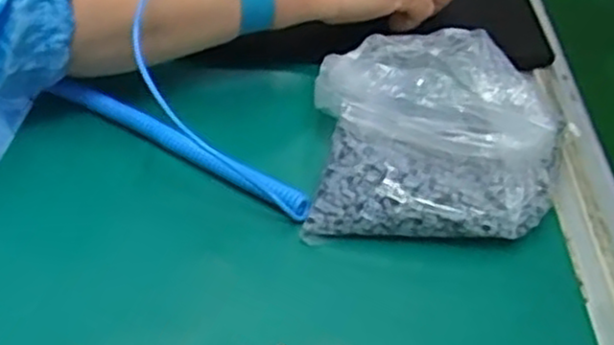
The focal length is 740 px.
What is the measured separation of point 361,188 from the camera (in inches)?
14.45

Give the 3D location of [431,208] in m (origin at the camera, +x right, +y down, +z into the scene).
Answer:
(0.060, 0.017, 0.361)

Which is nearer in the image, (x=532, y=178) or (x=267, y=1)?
(x=532, y=178)

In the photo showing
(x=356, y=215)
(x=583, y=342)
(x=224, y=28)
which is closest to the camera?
(x=583, y=342)

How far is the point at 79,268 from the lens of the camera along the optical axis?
14.00 inches

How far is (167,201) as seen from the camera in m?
0.389

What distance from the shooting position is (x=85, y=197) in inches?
15.42

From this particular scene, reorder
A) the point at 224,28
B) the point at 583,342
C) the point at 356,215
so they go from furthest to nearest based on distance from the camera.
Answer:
the point at 224,28 > the point at 356,215 > the point at 583,342

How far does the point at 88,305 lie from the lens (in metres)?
0.341

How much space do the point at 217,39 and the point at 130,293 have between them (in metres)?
0.159

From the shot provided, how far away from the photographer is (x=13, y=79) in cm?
38.9

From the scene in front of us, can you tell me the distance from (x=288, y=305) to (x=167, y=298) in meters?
0.055

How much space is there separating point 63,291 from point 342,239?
0.135 metres

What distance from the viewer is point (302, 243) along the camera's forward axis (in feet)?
1.208

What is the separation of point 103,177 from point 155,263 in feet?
0.232

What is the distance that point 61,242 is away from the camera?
0.368 meters

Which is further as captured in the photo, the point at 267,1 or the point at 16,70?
the point at 267,1

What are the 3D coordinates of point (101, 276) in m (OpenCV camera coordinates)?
(-0.098, 0.049, 0.353)

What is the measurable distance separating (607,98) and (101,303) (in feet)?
1.273

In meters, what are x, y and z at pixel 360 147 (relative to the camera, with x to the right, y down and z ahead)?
(0.028, -0.013, 0.390)

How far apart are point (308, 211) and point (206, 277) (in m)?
0.062

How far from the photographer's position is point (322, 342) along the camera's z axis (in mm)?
321

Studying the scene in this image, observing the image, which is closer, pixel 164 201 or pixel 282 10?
pixel 164 201
